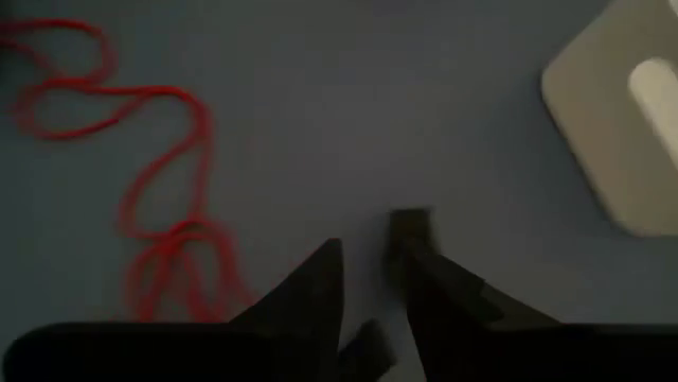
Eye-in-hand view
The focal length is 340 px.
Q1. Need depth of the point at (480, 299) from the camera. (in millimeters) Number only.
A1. 66

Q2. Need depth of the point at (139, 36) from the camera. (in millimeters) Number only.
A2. 183

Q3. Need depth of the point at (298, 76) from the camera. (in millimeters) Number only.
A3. 194

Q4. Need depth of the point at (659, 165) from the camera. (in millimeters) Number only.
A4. 171

